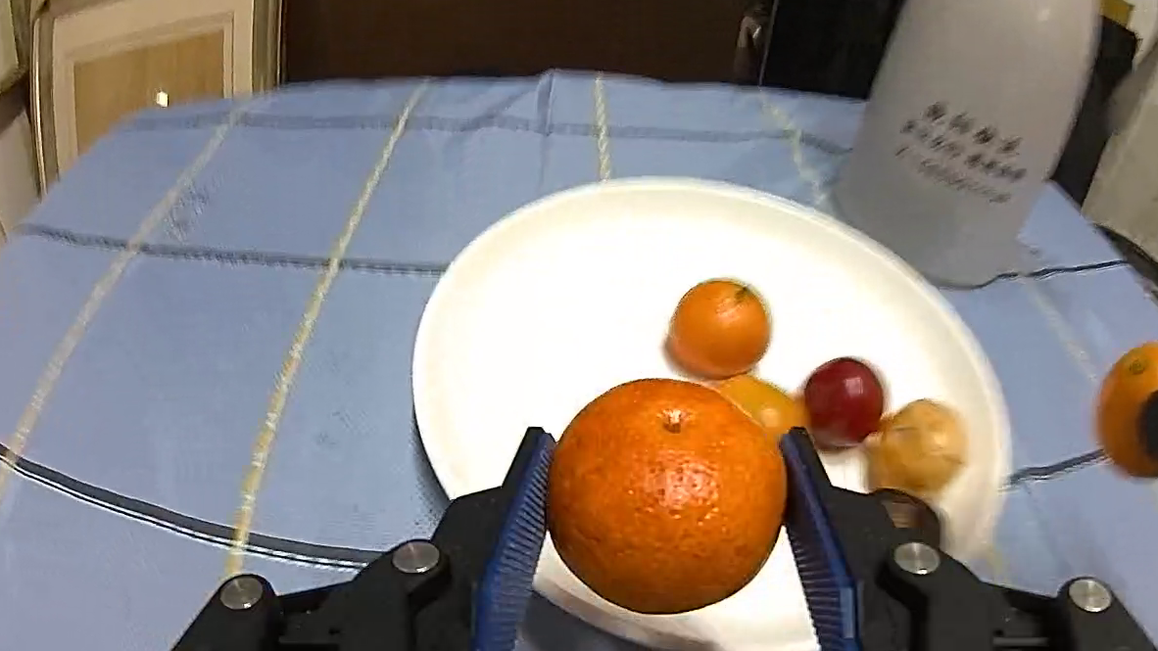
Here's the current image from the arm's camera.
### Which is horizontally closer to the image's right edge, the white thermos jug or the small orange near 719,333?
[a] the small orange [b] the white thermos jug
b

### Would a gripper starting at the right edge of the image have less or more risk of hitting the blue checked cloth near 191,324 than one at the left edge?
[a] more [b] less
b

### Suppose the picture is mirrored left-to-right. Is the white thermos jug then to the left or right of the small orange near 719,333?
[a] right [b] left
b

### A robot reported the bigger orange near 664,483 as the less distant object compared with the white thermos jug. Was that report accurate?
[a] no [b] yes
b

